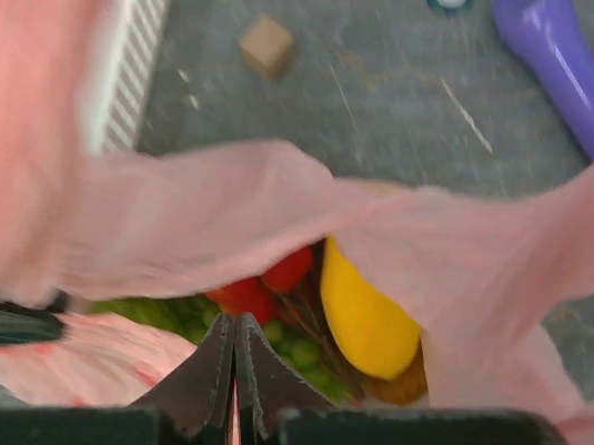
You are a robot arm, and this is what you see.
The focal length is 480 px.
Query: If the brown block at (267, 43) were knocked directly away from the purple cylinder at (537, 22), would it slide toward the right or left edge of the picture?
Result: left
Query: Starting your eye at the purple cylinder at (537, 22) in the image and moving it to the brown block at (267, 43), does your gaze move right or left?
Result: left
